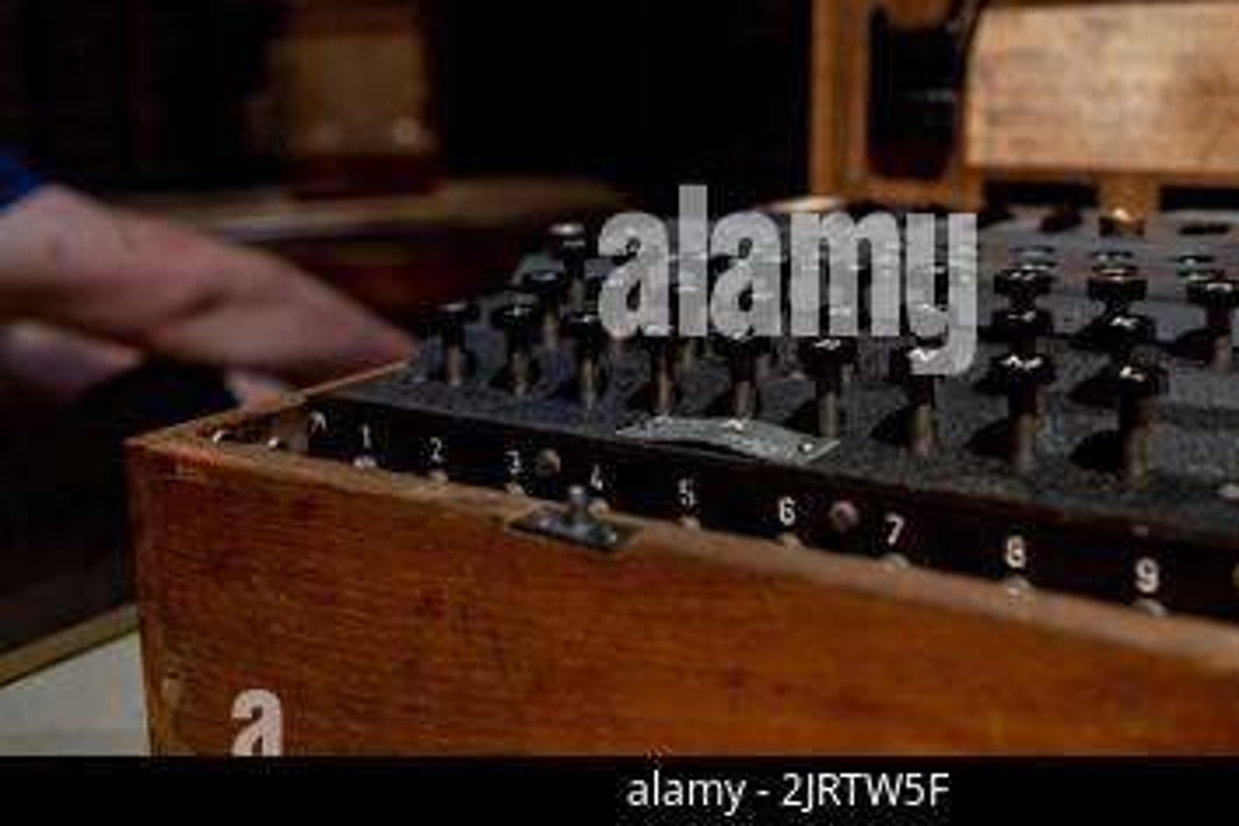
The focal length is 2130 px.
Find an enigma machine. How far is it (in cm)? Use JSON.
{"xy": [971, 463], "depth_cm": 49.2}
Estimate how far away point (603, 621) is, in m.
0.467
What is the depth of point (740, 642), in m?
0.451
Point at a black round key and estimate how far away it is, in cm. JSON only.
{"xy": [1135, 414], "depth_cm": 47.6}
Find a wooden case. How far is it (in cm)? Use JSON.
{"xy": [750, 621], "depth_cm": 45.0}
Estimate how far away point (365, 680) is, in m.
0.503
